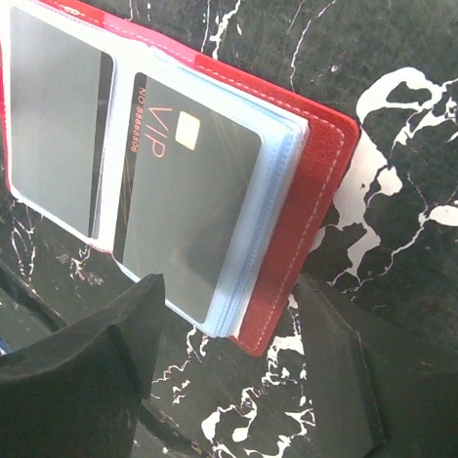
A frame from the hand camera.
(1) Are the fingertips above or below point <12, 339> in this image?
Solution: above
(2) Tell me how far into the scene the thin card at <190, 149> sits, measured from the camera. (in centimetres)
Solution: 14.4 centimetres
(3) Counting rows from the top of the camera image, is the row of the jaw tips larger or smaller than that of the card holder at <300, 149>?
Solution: larger
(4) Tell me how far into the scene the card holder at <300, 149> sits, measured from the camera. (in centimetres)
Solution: 12.8 centimetres
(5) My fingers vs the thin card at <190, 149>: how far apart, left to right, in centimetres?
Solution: left by 1.3 centimetres
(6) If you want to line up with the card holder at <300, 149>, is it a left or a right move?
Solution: right
